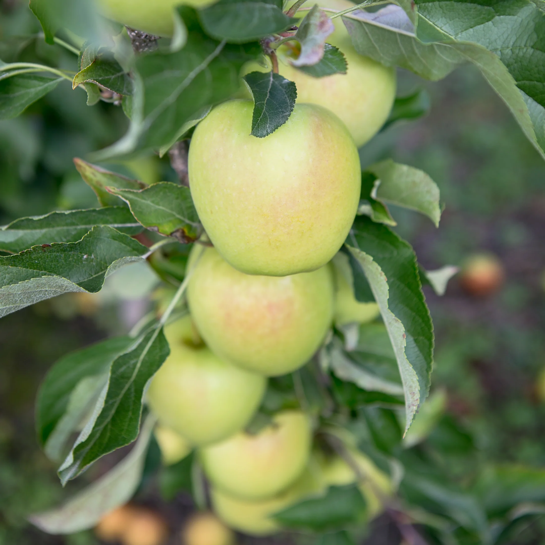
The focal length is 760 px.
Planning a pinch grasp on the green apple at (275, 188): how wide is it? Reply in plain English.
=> Maybe 75 mm.
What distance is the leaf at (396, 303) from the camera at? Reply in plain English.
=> 346 mm.
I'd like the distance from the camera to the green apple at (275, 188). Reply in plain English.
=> About 311 mm from the camera.
